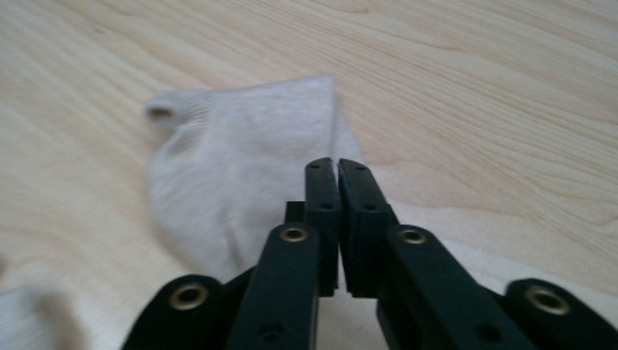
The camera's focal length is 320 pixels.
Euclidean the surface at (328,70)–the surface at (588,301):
16 cm
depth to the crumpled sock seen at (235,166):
11 cm
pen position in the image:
no pen in view
